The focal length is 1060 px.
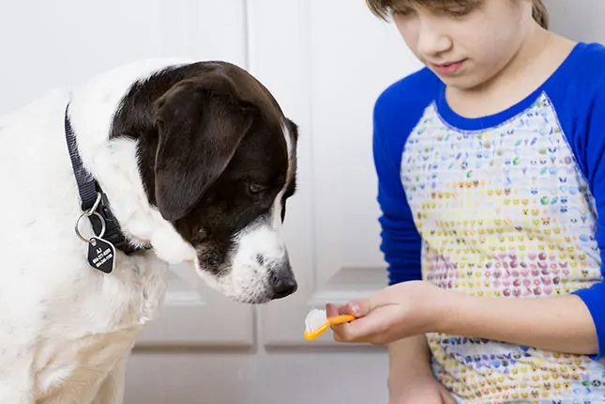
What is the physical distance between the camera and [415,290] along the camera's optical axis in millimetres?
1372

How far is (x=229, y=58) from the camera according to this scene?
1.94 metres

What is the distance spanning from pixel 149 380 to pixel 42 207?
0.77 meters

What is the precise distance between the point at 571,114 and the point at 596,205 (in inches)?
5.0

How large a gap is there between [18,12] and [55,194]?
0.73m

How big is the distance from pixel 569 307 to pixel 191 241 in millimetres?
496

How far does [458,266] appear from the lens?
1515 millimetres

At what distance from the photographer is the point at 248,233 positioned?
51.4 inches

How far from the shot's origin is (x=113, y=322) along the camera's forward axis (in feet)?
4.50

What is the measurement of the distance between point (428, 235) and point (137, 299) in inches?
17.6

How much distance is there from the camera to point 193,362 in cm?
203

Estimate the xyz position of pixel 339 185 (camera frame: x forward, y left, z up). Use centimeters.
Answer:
(196, -7, 3)

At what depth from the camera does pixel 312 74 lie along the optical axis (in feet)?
6.37

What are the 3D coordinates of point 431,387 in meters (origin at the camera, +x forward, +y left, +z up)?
(1.53, -0.19, -0.27)

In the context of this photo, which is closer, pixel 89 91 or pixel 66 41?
pixel 89 91

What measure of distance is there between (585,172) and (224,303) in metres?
0.79

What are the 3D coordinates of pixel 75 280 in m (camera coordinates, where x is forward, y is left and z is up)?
(1.34, 0.29, -0.10)

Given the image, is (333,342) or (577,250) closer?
(577,250)

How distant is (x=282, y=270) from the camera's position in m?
1.31

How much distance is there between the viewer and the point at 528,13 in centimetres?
149

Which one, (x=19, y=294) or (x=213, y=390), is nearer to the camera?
(x=19, y=294)
